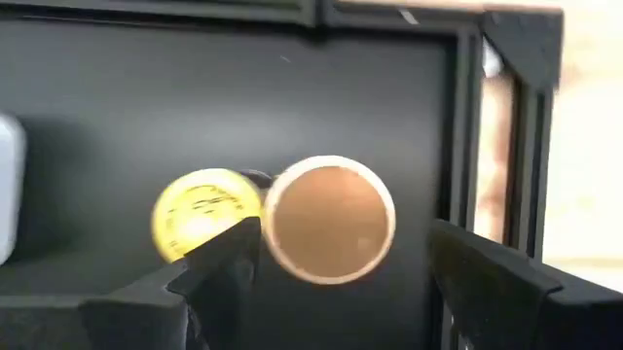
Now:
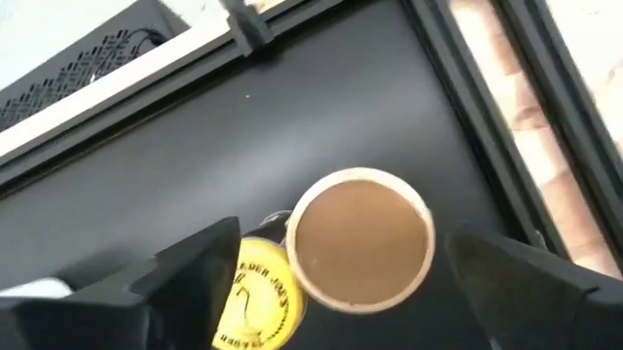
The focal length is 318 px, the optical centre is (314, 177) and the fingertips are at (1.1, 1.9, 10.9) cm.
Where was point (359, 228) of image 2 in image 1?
[336, 208]
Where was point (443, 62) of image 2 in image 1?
[455, 122]
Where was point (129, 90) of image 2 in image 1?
out of view
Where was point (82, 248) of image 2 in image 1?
[54, 107]
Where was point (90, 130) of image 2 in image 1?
[117, 5]
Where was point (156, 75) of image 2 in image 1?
out of view
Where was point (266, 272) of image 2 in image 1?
[240, 208]
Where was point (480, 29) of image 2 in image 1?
[494, 111]
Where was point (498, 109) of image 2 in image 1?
[476, 181]
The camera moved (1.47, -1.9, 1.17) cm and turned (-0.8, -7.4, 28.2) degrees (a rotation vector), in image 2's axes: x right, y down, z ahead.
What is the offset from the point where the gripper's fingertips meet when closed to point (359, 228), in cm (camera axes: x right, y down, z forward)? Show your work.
Same point in image 1: (336, 208)
Lens distortion: small
Corrected for the turn = (336, 208) rotated by (0.8, 7.4, -28.2) degrees = (387, 180)
Parallax in y = 180 - 228 = -48 px
Pixels from centre = 180 - 177 = 3 px
Depth = (focal length * move down - pixels from centre * move ahead) / parallax = (318 * (-1.9) - 3 * 1.17) / (-48) = (-604.2 - 3.51) / (-48) = -607.71 / (-48) = 12.7 cm
Right of the camera = (x - centre x) * depth / focal length = (359 - 314) * 12.7 / 318 = 1.8 cm
Down from the camera = (y - centre y) * depth / focal length = (228 - 177) * 12.7 / 318 = 2.0 cm
From the fingertips = (right, down, depth) - fingertips = (1.8, 2.0, 12.7) - (1.1, 1.9, 10.9) = (0.7, 0.1, 1.8) cm
Between the fingers? no
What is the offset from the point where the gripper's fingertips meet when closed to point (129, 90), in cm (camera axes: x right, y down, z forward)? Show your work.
Same point in image 1: out of view, so can't triangulate
Depth: about 22.4 cm
Right of the camera: about -13.2 cm
Down from the camera: about -6.2 cm
From the fingertips = (right, down, depth) - fingertips = (-13.2, -6.2, 22.4) - (1.1, 1.9, 10.9) = (-14.3, -8.1, 11.5) cm
Between the fingers? no
